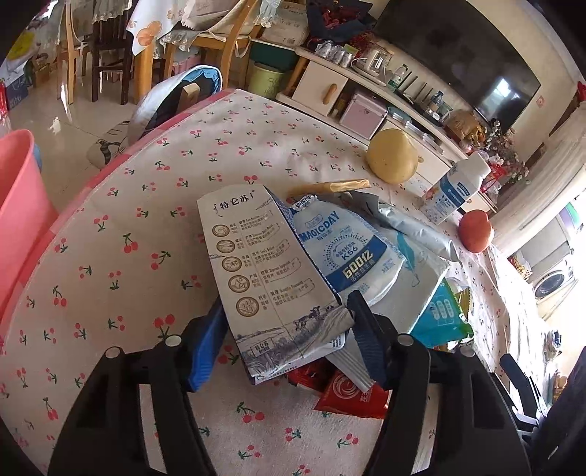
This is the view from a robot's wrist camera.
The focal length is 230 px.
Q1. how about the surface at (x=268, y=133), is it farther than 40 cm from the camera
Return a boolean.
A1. false

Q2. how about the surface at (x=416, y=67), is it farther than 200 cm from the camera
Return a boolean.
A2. false

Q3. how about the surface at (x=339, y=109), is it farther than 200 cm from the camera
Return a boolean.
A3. false

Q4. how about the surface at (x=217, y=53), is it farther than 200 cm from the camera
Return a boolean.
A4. false

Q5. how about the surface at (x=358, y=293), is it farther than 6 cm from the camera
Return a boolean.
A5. true

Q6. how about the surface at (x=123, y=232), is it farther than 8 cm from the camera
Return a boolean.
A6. true

